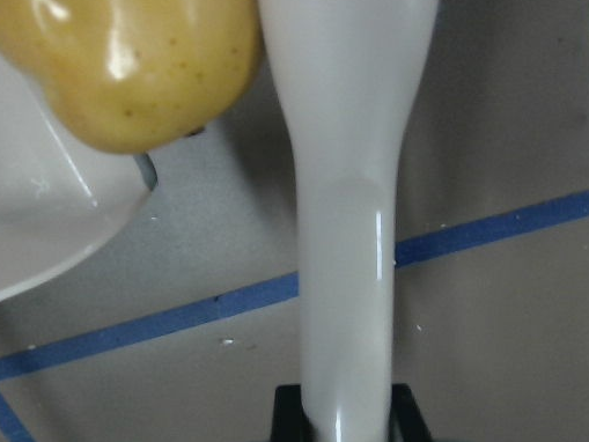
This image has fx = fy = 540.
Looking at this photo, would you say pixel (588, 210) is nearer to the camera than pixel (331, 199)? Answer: no
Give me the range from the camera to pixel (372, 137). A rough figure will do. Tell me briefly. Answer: Roughly 5 inches from the viewpoint.
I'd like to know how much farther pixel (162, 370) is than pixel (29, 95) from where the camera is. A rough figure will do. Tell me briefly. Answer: The gap is 2 inches.
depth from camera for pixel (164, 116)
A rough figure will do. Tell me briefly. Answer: Maybe 5 inches.
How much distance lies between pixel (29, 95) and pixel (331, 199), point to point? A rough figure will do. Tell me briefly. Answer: Roughly 4 inches in a straight line.
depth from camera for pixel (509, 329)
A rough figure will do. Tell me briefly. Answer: I'd say 8 inches.
